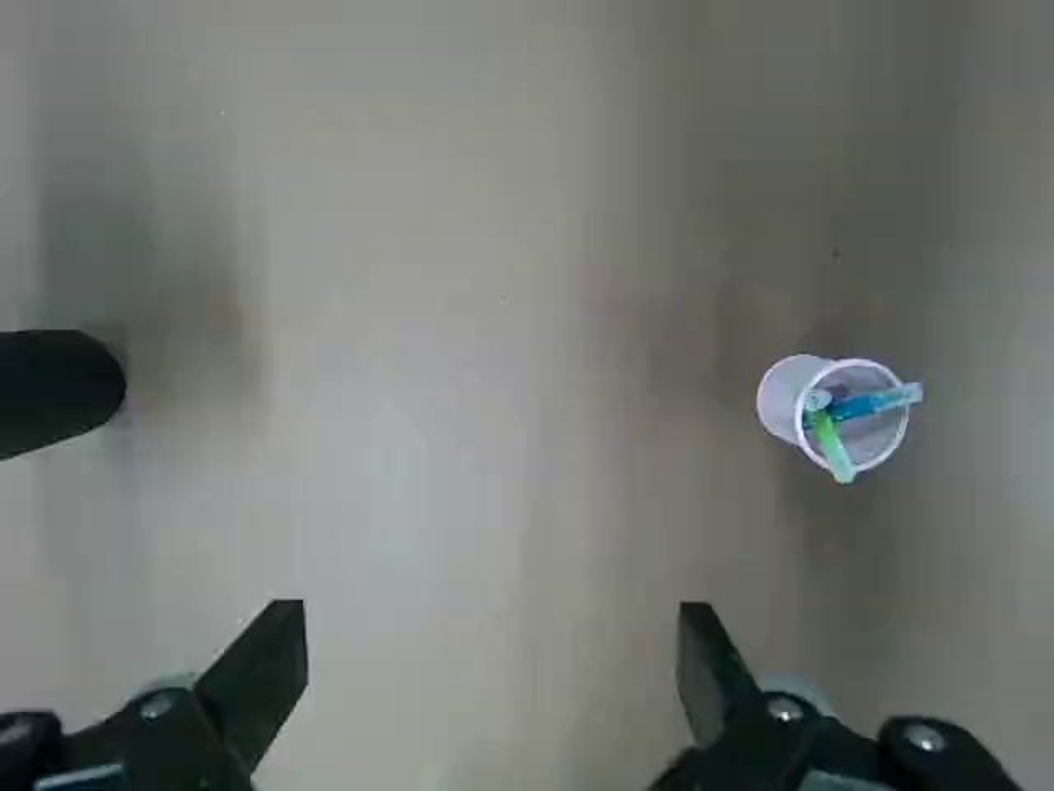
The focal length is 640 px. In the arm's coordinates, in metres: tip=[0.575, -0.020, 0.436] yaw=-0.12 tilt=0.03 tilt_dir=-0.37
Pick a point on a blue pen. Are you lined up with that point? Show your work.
Blue pen: pixel (860, 401)
Where the gripper would land: (515, 396)
Error right in the image ~ 0.275 m
Error up in the image ~ 0.007 m
Image right, in the arm's axes = (cos(yaw), sin(yaw)) = (cos(-0.12), sin(-0.12)) = (0.993, -0.120)
Image up, in the arm's axes = (-sin(yaw), cos(yaw)) = (0.120, 0.993)
Move = error right * image right + error up * image up = 0.275 * (0.993, -0.120) + 0.007 * (0.120, 0.993) = (0.274, -0.026) m
New position = tip + move = (0.575, -0.020) + (0.274, -0.026) = (0.849, -0.046) m
Distance to move = sqrt(0.274**2 + (-0.026)**2) = 0.275 m
Lined up (within 0.02 m)? 0.275 >= 0.02, so no
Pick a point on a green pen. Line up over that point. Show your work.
Green pen: pixel (834, 450)
Where the gripper would land: (515, 396)
Error right in the image ~ 0.254 m
Error up in the image ~ -0.032 m
Image right, in the arm's axes = (cos(yaw), sin(yaw)) = (cos(-0.12), sin(-0.12)) = (0.993, -0.120)
Image up, in the arm's axes = (-sin(yaw), cos(yaw)) = (0.120, 0.993)
Move = error right * image right + error up * image up = 0.254 * (0.993, -0.120) + (-0.032) * (0.120, 0.993) = (0.248, -0.062) m
New position = tip + move = (0.575, -0.020) + (0.248, -0.062) = (0.823, -0.082) m
Distance to move = sqrt(0.248**2 + (-0.062)**2) = 0.256 m
Already lined up (within 0.02 m)? 0.256 >= 0.02, so no
